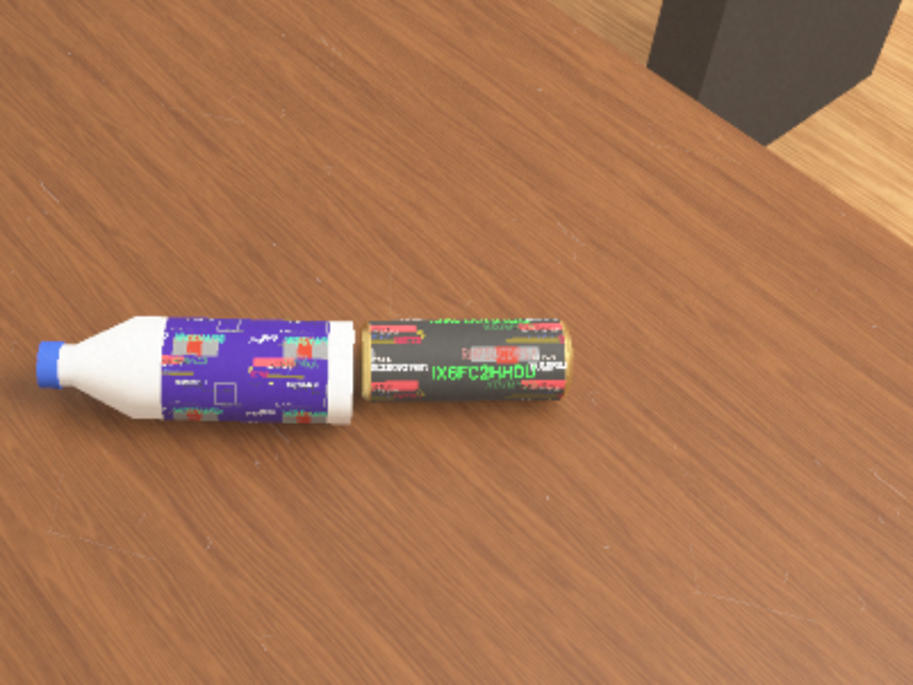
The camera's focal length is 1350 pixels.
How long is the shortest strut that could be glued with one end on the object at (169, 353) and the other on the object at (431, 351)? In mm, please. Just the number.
5
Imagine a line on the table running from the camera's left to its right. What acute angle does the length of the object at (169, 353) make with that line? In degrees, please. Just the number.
3
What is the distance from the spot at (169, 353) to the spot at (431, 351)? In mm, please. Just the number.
165
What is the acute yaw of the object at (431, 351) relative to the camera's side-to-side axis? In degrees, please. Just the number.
5
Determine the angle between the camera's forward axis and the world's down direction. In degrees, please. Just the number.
39
